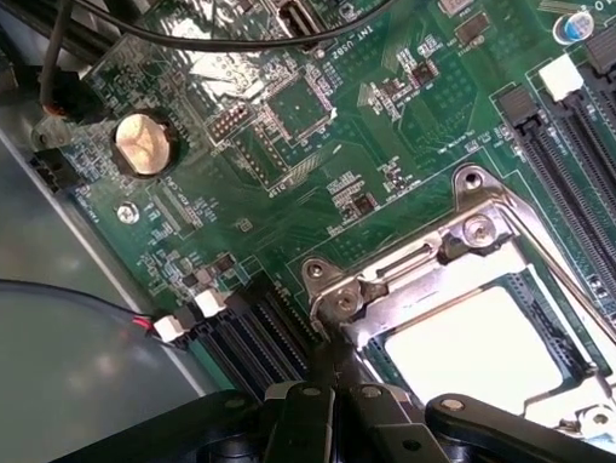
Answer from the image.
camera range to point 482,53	12.7 cm
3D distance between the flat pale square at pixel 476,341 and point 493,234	3.4 cm
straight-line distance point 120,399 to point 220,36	11.8 cm
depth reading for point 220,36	14.2 cm
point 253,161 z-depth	15.3 cm
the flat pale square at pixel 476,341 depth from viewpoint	14.6 cm
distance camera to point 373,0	12.9 cm
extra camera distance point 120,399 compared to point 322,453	6.8 cm
